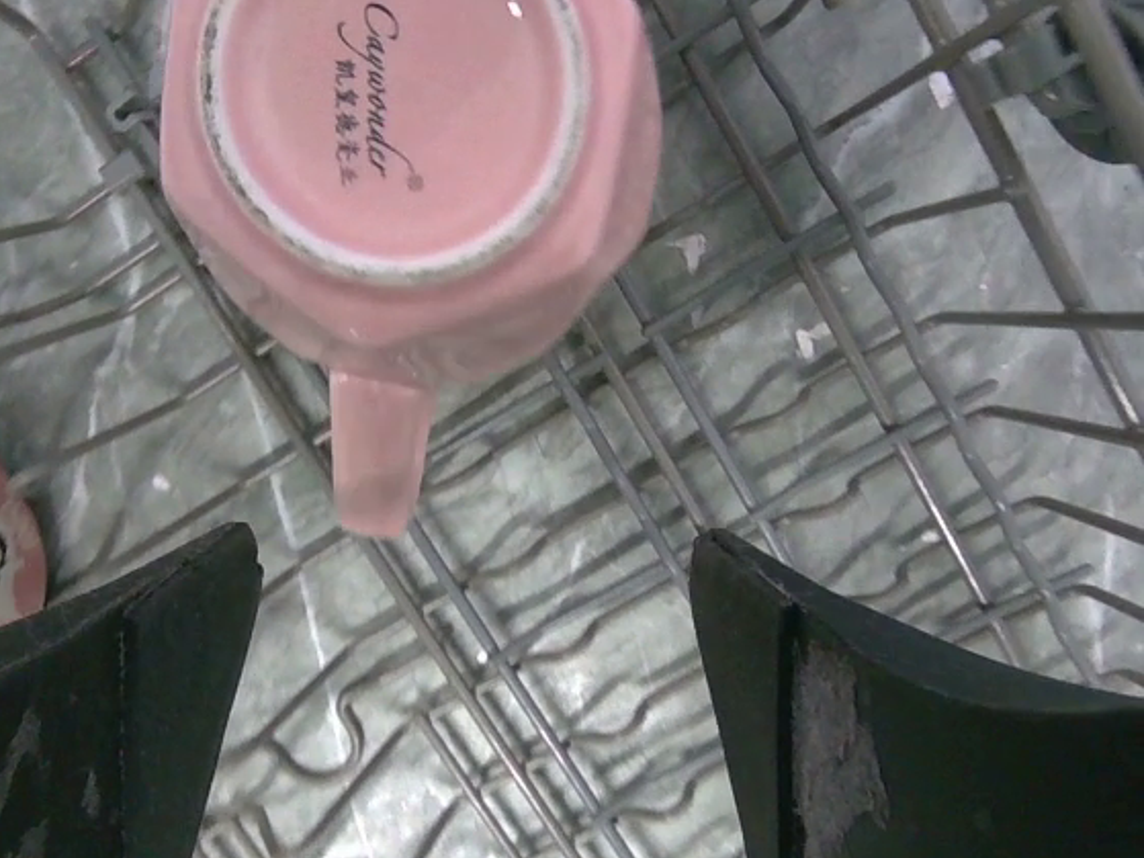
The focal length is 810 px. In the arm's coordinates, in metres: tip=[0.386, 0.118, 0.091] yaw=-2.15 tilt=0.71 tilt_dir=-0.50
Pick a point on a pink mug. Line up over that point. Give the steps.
Pink mug: at (414, 148)
Going straight down, the gripper lands at: (511, 459)
Gap right in the picture ~ -0.007 m
Gap up in the picture ~ 0.061 m
Picture right, in the arm's axes = (cos(yaw), sin(yaw)) = (cos(-2.15), sin(-2.15)) = (-0.547, -0.837)
Picture up, in the arm's axes = (-sin(yaw), cos(yaw)) = (0.837, -0.547)
Move = gap right * picture right + gap up * picture up = -0.007 * (-0.547, -0.837) + 0.061 * (0.837, -0.547) = (0.055, -0.028) m
Goal = tip + move = (0.386, 0.118) + (0.055, -0.028) = (0.441, 0.090) m
Distance to move = sqrt(0.055**2 + (-0.028)**2) = 0.062 m
Lined up to begin with (within 0.02 m)? 0.062 >= 0.02, so no
